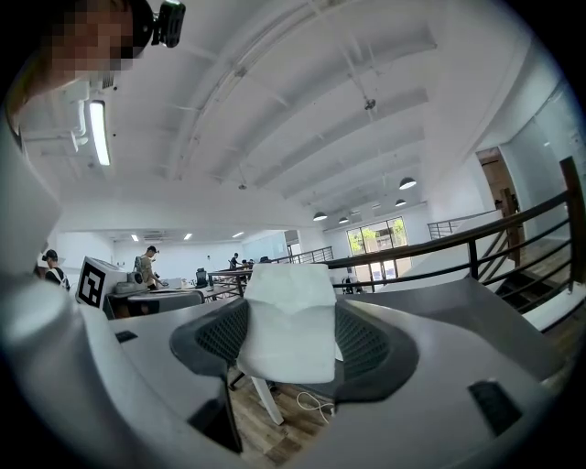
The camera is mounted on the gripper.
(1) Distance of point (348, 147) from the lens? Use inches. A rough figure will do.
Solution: 145 in
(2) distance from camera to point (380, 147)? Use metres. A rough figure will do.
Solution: 3.62 m
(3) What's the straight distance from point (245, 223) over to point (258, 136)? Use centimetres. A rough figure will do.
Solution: 281 cm
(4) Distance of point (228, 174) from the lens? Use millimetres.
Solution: 3630 mm
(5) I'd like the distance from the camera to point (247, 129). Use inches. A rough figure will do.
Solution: 99 in
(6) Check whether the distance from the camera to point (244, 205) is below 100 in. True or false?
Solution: false
